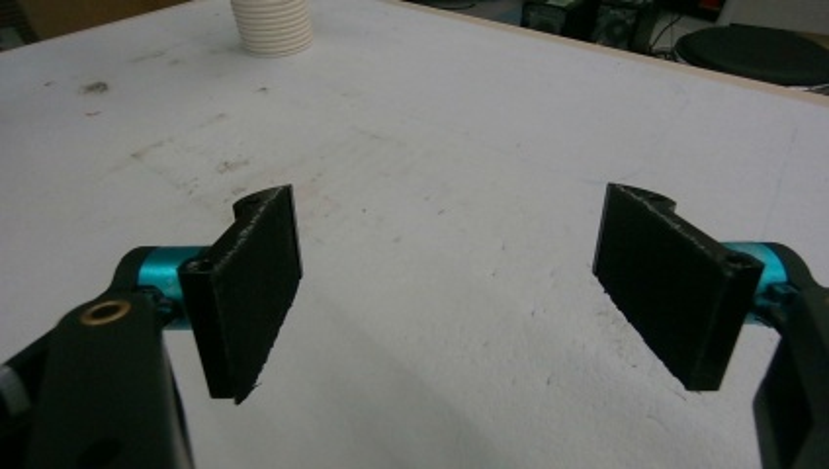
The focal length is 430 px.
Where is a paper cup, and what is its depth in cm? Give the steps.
Location: (286, 32)
Edge pixels: (239, 28), (309, 28)
Apparent size = 309 - 239 = 70 px
Physical size: about 6.7 cm
Distance = focal length * physical size / apparent size = 430 * 6.7 / 70 = 41.2 cm
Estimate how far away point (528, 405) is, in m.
0.16
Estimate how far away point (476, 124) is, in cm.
31.2
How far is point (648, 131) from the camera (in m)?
0.30
